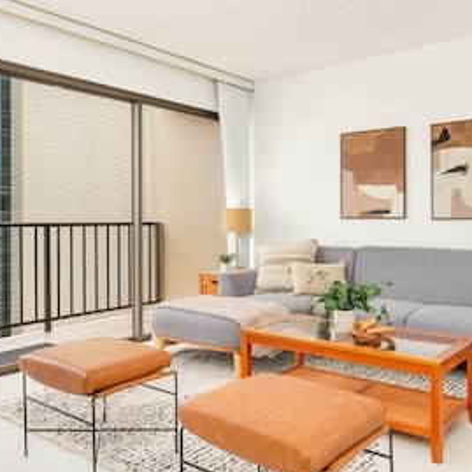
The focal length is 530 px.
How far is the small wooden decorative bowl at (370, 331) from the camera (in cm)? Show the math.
Edges: (351, 333), (394, 333)
Real size ≈ 21.9 cm
Size in the image = 394 - 351 = 43 px
Depth = focal length * real size / size in the image = 530 * 21.9 / 43 = 269.9 cm
